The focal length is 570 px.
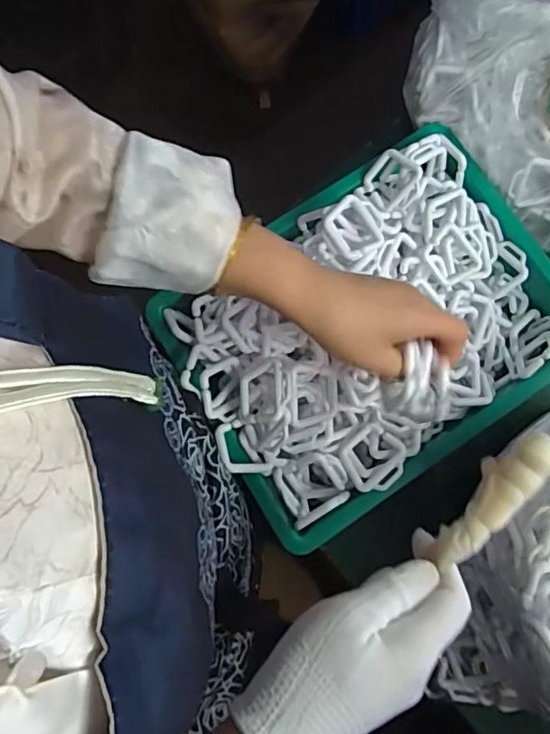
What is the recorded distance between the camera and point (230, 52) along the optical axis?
4.482 ft

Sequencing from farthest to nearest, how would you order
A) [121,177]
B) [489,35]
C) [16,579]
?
[489,35] → [121,177] → [16,579]

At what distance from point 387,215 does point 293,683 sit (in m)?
0.378

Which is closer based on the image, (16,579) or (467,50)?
(16,579)

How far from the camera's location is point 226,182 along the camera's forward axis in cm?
36.3

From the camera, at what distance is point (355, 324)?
1.205ft

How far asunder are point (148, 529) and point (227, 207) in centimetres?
21.2

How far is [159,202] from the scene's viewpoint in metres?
0.332

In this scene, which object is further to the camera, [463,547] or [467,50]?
[467,50]

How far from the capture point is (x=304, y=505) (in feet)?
1.733

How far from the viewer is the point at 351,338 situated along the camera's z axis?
0.370 m

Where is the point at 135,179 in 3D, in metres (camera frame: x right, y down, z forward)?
(-0.080, -0.109, 0.325)

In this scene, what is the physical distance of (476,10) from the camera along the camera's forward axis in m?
0.451

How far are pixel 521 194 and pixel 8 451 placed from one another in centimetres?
50.1

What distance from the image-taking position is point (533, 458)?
0.313 metres

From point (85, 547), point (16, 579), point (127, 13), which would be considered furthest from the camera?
point (127, 13)

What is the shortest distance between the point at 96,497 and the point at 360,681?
172mm

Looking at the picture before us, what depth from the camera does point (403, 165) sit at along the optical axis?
50.1 centimetres

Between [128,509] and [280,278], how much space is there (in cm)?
18.8

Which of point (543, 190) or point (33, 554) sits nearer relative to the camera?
point (33, 554)

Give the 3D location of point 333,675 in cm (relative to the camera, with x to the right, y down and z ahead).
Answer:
(2.9, 14.7, 29.0)

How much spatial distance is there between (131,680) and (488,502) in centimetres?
20.7

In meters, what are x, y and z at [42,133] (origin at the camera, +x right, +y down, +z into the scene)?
(-0.130, -0.132, 0.318)
